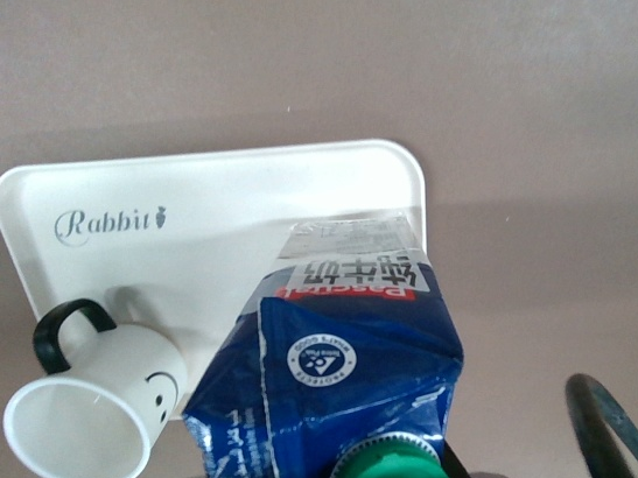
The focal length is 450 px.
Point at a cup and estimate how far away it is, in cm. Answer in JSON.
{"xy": [84, 424], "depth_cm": 34.5}
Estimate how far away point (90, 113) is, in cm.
30.8
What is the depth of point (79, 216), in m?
0.332
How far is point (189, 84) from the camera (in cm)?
30.1
